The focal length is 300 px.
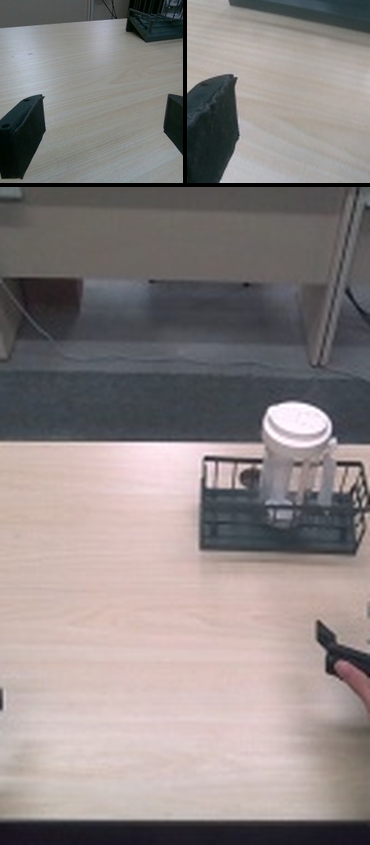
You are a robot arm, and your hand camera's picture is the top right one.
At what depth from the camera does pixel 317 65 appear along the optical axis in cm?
23.5

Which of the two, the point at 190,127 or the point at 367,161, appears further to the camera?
the point at 367,161

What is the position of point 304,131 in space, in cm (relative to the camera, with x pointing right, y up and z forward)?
(1.7, -2.5, 19.3)

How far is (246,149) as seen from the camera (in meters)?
0.189

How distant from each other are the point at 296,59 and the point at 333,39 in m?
0.041

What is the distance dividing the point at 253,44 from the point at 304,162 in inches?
4.91

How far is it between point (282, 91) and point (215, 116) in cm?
13.7

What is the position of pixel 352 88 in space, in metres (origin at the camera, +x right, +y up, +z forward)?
(0.054, 0.002, 0.213)

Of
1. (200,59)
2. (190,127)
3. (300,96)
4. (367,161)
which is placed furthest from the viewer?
(200,59)

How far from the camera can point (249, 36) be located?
0.273m

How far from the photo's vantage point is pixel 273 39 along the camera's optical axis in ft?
0.872

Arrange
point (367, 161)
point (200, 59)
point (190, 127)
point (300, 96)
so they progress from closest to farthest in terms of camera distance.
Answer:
1. point (190, 127)
2. point (367, 161)
3. point (300, 96)
4. point (200, 59)

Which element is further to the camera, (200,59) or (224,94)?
(200,59)

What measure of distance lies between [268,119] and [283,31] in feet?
0.334

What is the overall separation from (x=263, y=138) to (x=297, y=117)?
0.026 metres

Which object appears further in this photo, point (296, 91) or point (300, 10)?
point (300, 10)

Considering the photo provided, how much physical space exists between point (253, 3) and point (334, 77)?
0.416 feet

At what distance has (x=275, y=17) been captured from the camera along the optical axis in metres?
0.290

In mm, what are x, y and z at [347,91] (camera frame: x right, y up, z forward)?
(50, 0, 212)

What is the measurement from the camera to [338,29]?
265mm

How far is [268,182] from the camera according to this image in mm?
172

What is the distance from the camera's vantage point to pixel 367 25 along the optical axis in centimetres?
25.0

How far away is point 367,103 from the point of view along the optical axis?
201mm
